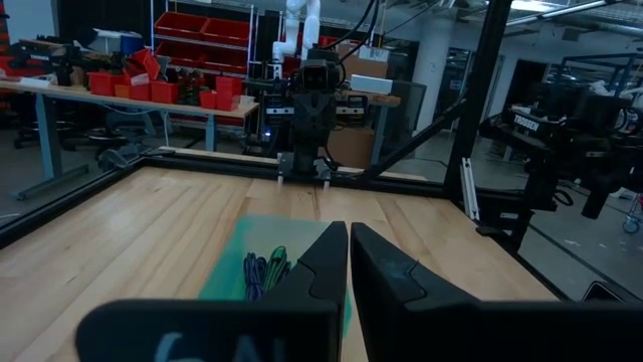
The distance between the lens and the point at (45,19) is 3.97 m.
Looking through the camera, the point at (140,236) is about 0.46 m away.
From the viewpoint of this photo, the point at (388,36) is 4.98 m away.
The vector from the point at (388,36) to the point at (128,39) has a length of 3.52 m.
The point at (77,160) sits 3.07 m from the camera.
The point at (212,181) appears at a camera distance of 0.70 m.
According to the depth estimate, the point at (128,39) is 3.50 m from the camera.
